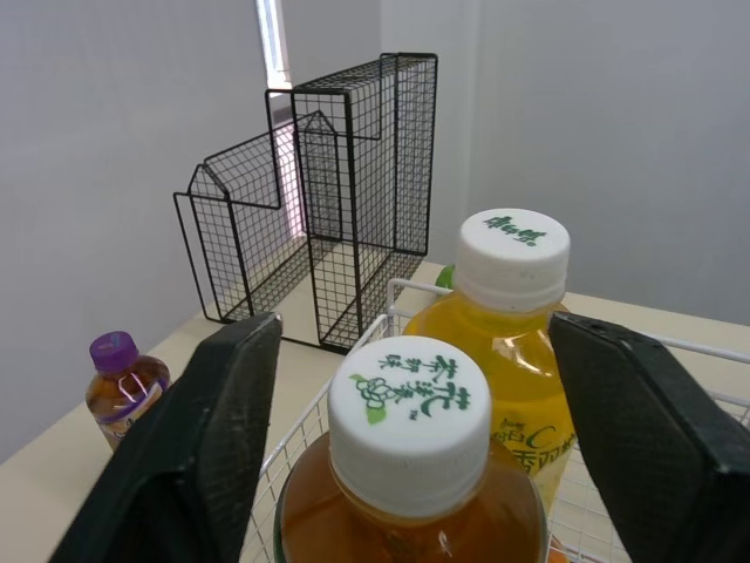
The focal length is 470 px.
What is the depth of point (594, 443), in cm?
8.3
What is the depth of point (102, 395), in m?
0.34
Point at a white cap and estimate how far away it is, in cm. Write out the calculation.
Location: (410, 405)
Edge pixels: (409, 337), (409, 517)
Span in pixels = 517 - 337 = 180 px
Physical span: about 3.2 cm
Depth = focal length * physical span / span in pixels = 470 * 3.2 / 180 = 8.4 cm
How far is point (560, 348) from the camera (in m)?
0.10
